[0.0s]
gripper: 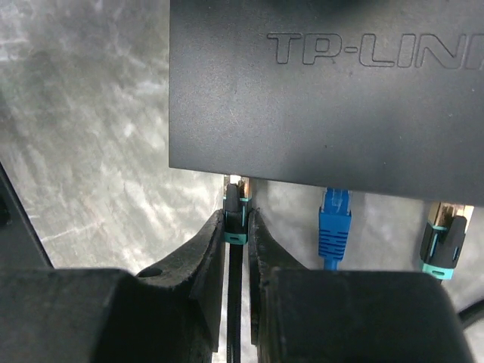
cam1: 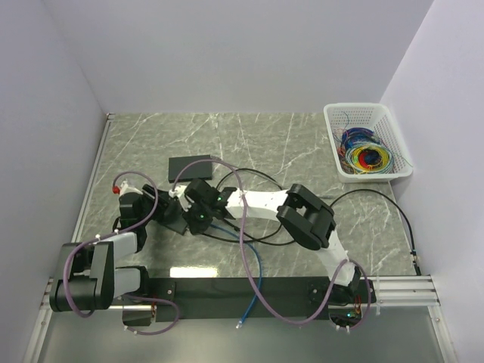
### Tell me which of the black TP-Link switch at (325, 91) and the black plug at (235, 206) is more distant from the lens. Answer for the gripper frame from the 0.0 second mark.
black plug

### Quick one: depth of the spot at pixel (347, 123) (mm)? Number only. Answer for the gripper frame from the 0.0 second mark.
105

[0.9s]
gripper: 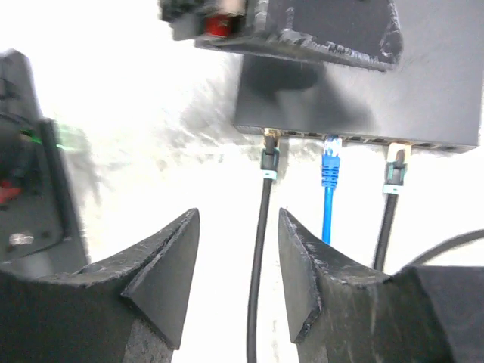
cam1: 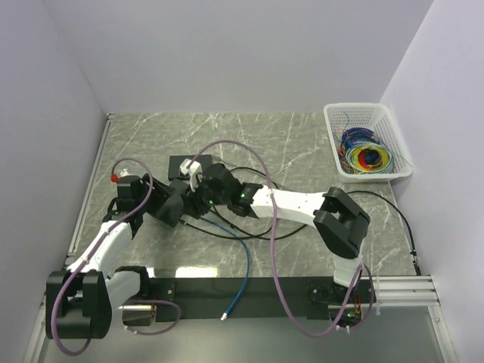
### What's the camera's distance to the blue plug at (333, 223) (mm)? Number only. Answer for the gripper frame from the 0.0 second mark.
124

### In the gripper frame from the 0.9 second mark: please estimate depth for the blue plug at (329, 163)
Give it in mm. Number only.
207

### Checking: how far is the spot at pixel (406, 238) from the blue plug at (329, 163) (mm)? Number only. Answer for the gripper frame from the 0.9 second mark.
75

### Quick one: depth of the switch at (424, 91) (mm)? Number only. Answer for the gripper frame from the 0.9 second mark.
189

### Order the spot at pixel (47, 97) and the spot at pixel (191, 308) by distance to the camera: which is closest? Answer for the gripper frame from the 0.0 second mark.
spot at pixel (191, 308)

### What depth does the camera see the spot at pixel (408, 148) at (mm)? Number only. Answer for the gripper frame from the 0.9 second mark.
199

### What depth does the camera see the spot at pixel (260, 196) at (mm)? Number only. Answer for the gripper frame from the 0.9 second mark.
232

